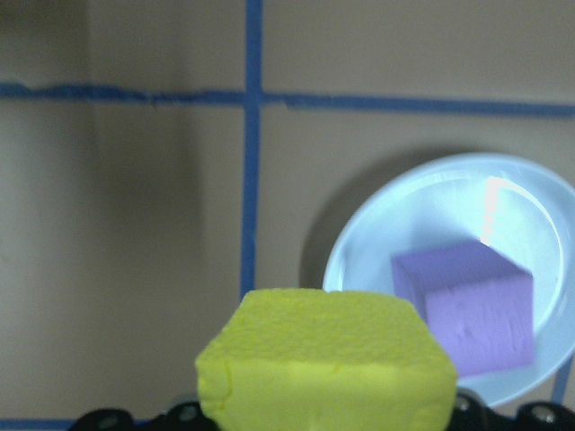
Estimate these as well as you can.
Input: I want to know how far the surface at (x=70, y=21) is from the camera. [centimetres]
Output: 23.8
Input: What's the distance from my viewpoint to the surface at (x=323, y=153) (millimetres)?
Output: 265
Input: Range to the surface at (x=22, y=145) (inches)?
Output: 10.1
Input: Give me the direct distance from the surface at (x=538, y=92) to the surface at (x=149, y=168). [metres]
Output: 0.253
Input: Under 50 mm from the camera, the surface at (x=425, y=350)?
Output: no
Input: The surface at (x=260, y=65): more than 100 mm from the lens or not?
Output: yes
